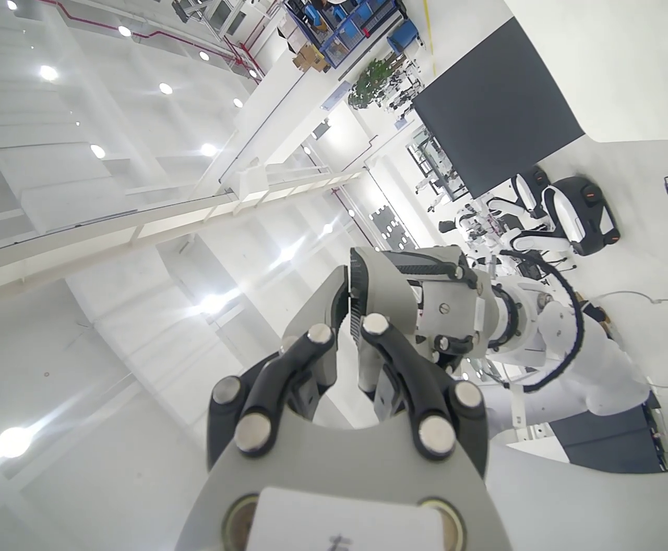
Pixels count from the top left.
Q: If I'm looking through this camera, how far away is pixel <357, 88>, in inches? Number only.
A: 203.4
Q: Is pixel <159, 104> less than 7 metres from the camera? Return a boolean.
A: True
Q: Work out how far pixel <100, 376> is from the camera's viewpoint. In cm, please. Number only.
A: 241.2
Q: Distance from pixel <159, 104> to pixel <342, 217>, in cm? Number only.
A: 464.0
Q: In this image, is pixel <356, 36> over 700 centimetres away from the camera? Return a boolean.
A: False
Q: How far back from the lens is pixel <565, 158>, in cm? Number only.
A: 239.8
